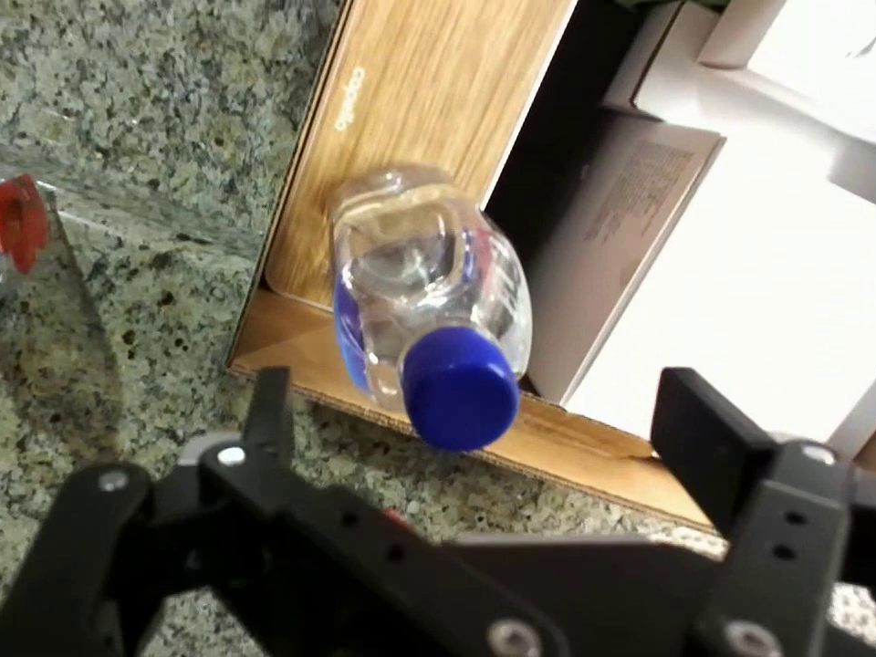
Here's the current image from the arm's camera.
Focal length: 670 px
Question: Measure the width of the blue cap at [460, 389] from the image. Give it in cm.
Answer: 3 cm

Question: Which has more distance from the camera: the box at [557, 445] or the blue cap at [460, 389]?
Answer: the box

